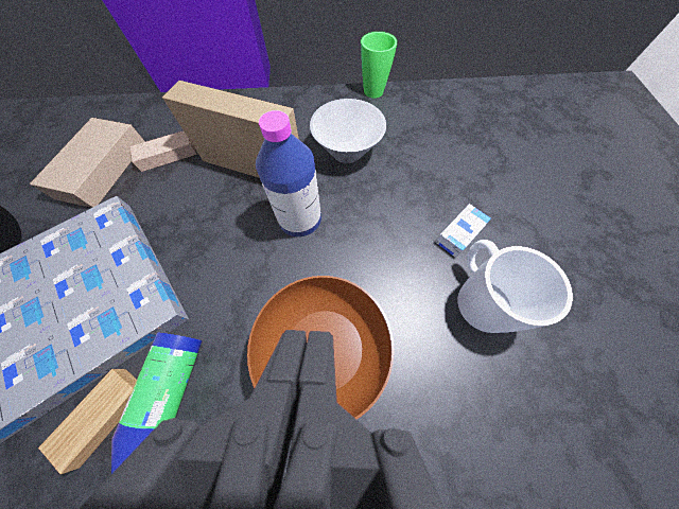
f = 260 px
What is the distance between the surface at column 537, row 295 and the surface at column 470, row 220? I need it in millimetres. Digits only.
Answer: 132
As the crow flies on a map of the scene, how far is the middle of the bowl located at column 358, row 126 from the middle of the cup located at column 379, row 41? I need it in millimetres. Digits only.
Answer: 181
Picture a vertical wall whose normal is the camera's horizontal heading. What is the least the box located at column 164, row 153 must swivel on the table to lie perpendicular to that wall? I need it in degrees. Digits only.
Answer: 67
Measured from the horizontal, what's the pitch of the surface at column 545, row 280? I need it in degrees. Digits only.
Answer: 89
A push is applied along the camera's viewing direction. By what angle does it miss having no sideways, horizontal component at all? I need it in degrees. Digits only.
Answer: 25
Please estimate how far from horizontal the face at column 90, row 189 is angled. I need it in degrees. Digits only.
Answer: 90
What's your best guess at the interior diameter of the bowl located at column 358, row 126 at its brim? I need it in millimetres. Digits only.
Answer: 117
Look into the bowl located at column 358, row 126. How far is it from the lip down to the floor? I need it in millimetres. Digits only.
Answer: 57
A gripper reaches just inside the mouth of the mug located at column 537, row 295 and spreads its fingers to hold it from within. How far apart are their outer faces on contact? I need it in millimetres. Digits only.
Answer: 79
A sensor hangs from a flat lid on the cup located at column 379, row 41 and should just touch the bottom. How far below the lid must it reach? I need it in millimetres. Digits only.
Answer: 90
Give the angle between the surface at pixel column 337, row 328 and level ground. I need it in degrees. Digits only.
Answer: 0
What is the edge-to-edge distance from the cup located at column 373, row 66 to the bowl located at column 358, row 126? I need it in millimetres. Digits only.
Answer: 88
